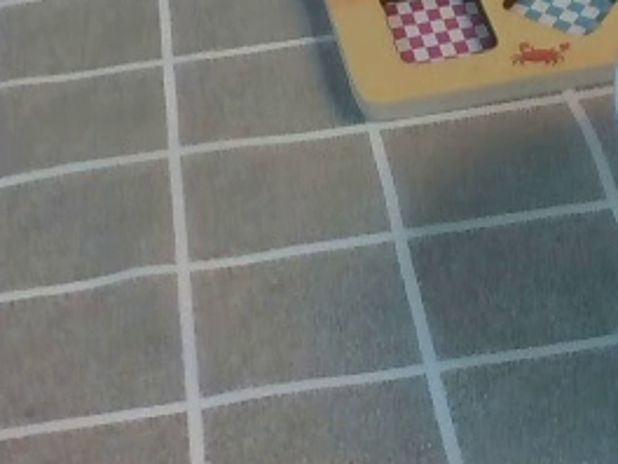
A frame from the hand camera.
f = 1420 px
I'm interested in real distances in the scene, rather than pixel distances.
Question: Tell me how far it is between the spot at pixel (399, 387) and the spot at pixel (122, 207). Roughly is fine.
Answer: Around 89 mm, point to point.

Question: What distance is the spot at pixel (399, 387) from the camera at? Roughly is fine.
Answer: Its depth is about 289 mm.

Question: Depth reading at the spot at pixel (525, 104)? Roughly is fine.
Answer: I'd say 349 mm.

Question: Given 200 mm, is the spot at pixel (40, 357) nearer the camera than that? (yes/no)
Answer: no

